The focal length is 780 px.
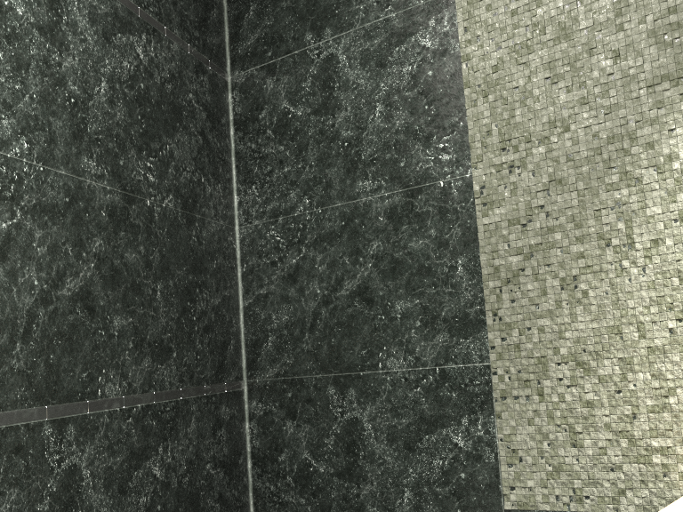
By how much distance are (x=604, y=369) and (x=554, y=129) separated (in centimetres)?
66

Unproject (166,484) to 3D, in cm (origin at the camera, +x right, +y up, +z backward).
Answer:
(-48, -64, -231)

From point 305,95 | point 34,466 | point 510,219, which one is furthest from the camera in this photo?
point 305,95

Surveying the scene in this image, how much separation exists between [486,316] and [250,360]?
101 centimetres

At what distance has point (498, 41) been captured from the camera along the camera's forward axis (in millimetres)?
2186

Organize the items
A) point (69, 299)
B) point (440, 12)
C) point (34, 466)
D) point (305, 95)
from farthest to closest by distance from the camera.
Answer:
point (305, 95) > point (440, 12) > point (69, 299) > point (34, 466)

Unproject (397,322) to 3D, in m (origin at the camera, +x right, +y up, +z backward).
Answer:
(0.17, -0.20, -2.40)

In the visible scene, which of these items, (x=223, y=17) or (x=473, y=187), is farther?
(x=223, y=17)

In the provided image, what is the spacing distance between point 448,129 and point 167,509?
1347 millimetres

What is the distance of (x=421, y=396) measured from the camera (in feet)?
7.61

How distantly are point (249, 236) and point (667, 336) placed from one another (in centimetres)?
158

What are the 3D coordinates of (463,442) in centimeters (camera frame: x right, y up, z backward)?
(35, -54, -221)

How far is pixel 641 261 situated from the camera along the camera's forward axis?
1855mm

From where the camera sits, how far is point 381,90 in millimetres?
2487

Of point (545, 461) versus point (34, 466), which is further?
point (545, 461)

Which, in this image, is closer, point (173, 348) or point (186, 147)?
point (173, 348)

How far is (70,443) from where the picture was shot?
6.37 feet

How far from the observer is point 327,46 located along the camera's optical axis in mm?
2663

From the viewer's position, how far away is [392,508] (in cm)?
238

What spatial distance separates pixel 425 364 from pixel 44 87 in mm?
1221

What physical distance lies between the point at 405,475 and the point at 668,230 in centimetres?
109

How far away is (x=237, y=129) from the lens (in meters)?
2.96

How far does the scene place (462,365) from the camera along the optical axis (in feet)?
7.30
